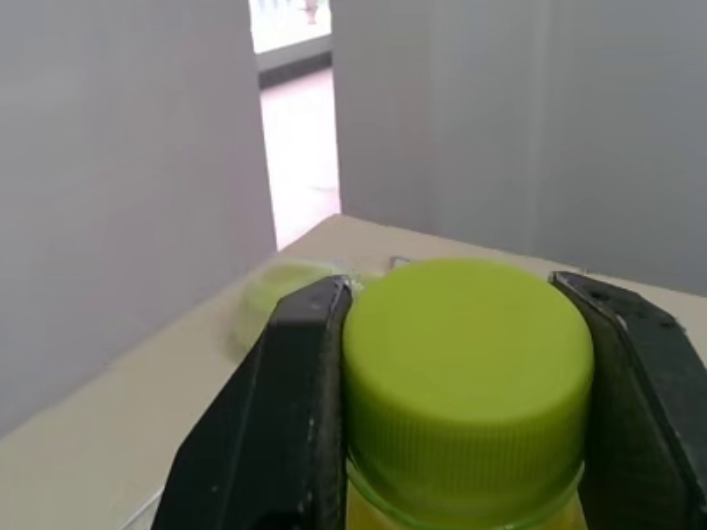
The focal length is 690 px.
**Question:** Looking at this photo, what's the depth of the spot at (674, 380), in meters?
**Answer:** 0.067 m.

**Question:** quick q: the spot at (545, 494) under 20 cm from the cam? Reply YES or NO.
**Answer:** YES.

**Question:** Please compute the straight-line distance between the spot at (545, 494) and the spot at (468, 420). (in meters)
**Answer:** 0.016 m.

